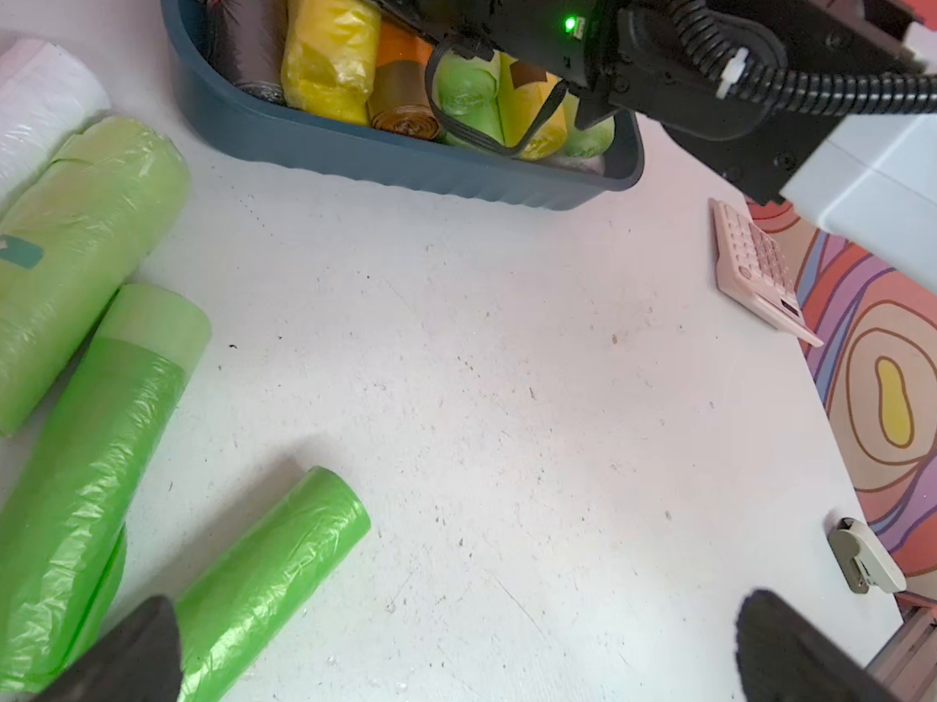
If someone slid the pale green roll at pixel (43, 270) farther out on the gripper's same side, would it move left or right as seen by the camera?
left

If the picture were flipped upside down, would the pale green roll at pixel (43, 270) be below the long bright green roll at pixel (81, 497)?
yes

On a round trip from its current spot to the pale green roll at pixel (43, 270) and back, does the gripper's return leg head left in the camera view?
no

